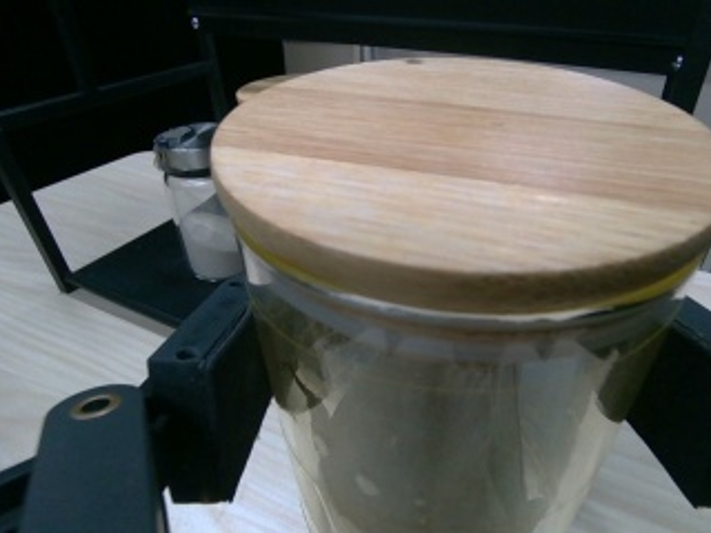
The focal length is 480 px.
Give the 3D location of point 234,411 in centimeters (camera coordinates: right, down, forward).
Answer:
(-1.8, 2.2, 7.6)

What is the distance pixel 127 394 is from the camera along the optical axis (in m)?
0.068

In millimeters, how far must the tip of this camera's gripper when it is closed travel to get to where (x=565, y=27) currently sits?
265

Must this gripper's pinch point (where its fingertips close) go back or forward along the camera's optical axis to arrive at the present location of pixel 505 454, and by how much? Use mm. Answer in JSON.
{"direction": "back", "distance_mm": 54}

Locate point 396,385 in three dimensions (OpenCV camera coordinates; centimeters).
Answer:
(0.4, 1.3, 5.2)

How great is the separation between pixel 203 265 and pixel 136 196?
0.217 m

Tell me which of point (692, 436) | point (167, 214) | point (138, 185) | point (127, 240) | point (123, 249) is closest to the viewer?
point (692, 436)

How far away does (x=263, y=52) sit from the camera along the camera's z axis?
4.510 feet

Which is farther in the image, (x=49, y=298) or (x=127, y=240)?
(x=127, y=240)

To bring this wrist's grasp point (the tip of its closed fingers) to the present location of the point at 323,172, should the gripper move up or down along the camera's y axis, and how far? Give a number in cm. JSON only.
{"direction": "up", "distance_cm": 1.8}

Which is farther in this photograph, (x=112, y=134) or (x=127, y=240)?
(x=112, y=134)

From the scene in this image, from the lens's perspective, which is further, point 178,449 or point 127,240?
point 127,240

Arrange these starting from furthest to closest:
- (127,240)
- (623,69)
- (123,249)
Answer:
(127,240), (123,249), (623,69)

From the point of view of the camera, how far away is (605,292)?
0.141ft

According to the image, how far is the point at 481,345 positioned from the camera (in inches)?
1.80

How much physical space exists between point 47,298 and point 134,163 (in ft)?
0.927

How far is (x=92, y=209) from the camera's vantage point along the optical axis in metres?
0.520

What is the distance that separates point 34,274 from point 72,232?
0.071m

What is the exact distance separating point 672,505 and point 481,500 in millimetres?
228

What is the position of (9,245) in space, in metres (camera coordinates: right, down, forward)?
(-0.313, -0.019, 0.464)

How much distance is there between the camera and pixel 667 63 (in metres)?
0.272

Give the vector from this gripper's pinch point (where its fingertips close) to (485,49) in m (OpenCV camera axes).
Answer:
(0.072, -0.156, 0.215)

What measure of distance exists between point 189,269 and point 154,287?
1.23 inches

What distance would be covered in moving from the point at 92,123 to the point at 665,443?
137.9 cm

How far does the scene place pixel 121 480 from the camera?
2.08 inches

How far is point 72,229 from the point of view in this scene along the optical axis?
0.485 metres

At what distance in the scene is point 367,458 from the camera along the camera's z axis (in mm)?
62
